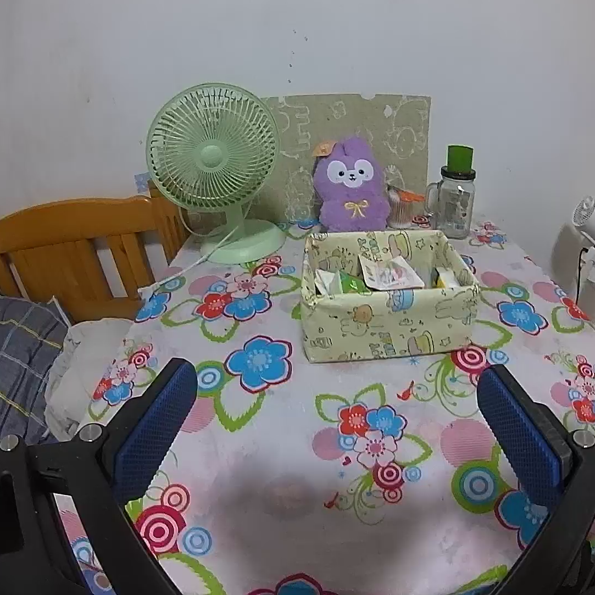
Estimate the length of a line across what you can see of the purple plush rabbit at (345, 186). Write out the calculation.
Actual size: about 13.8 cm
Edge pixels: (316, 191), (383, 181)
Size in the image = sqrt((383 - 316)^2 + (191 - 181)^2) = 68 px
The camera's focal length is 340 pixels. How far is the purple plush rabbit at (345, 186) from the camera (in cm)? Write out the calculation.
Distance = focal length * actual size / size in the image = 340 * 13.8 / 68 = 69.0 cm
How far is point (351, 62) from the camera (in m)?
0.62
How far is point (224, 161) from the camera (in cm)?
48.4
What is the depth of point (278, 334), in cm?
44.3
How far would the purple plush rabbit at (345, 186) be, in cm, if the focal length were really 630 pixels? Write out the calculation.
Distance = focal length * actual size / size in the image = 630 * 13.8 / 68 = 127.9 cm
